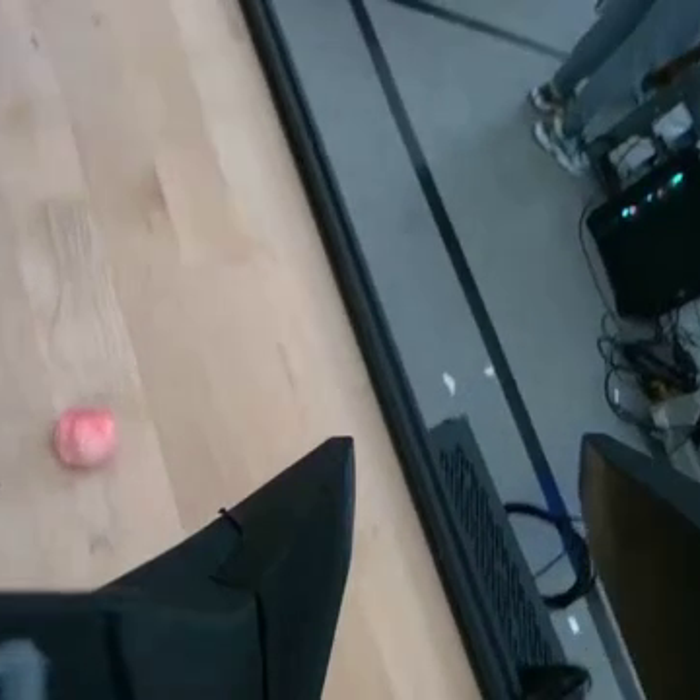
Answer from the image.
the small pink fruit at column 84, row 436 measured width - 31 millimeters
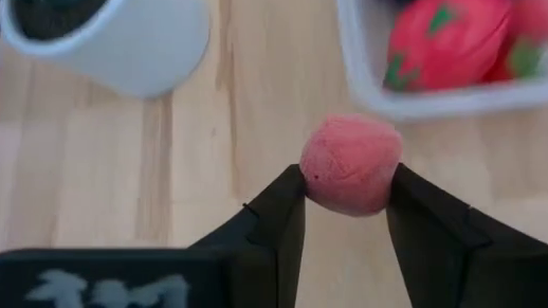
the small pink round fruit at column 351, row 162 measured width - 27 millimeters
